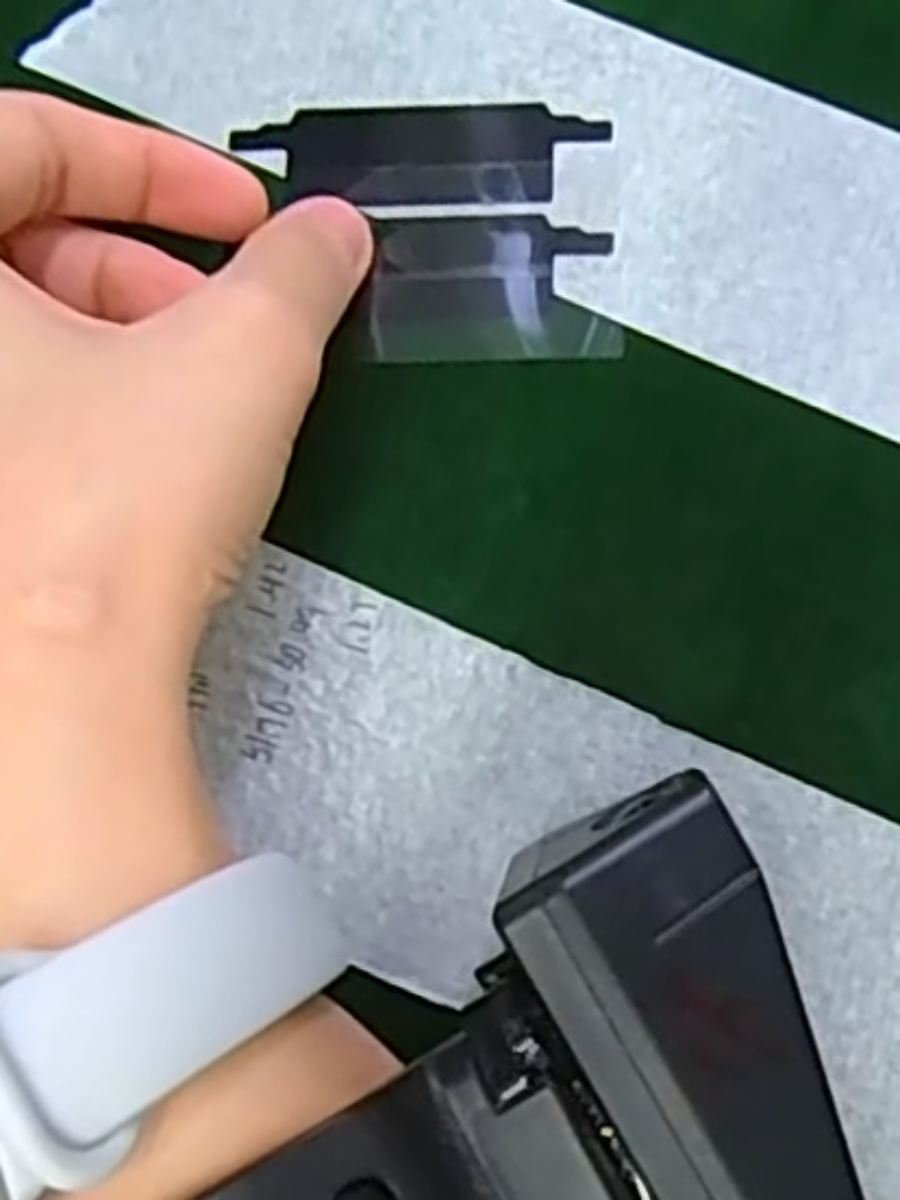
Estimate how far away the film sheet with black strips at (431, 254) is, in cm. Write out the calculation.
Opposite edges: (230, 147), (610, 135)
True size ≈ 6.4 cm
Apparent size = √((610 - 230)² + (147 - 135)²) = 380 px
Focal length ≈ 1300 px
Depth = focal length × true size / apparent size = 1300 × 6.4 / 380 = 21.9 cm
